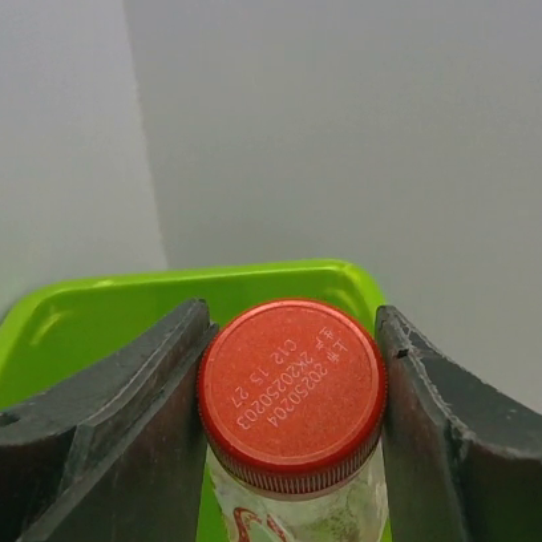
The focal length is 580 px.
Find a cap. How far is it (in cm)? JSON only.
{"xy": [290, 371], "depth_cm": 11.1}
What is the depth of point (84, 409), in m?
0.079
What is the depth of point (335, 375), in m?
0.109
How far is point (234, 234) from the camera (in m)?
0.670
